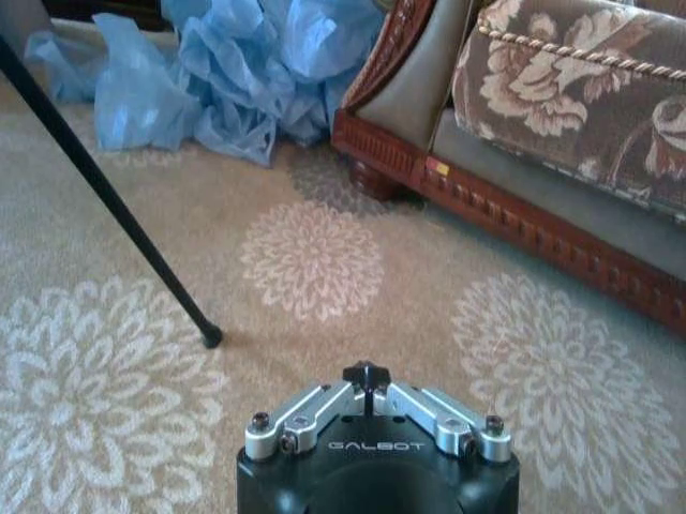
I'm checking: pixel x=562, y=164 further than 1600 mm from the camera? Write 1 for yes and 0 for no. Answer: 0
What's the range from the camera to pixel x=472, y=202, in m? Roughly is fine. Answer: Depth: 0.83 m.
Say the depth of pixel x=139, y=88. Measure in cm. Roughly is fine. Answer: Its depth is about 89 cm.
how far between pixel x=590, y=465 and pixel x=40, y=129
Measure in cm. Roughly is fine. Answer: Around 136 cm.
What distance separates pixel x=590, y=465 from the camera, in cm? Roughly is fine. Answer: The camera is 59 cm from pixel x=590, y=465.
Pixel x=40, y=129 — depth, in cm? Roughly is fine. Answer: 91 cm, roughly.
